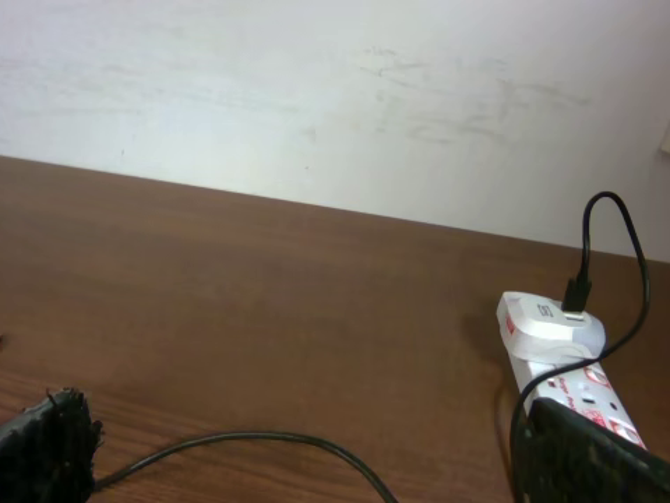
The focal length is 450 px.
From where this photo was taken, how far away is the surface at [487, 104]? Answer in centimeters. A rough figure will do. 56 centimeters.
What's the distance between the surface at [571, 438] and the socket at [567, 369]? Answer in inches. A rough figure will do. About 12 inches apart.
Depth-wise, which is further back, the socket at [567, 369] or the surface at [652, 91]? The more distant is the surface at [652, 91].
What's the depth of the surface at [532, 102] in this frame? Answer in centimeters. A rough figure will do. The depth is 55 centimeters.
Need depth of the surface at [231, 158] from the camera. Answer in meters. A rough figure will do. It's 0.62 meters away.
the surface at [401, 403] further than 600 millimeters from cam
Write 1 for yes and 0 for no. 0
